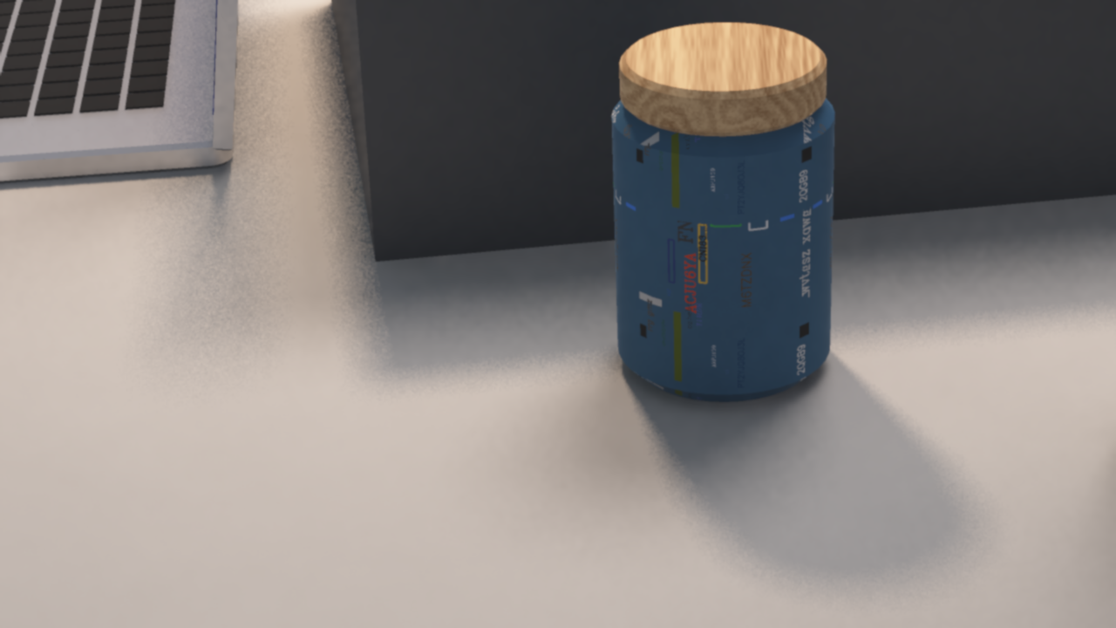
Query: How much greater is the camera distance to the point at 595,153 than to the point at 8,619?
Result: Approx. 20.0 centimetres.
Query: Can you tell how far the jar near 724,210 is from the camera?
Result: Approx. 74.5 centimetres.
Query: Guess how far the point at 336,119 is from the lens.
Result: Approx. 101.8 centimetres.
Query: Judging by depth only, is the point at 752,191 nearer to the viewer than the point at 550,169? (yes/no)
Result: Yes.
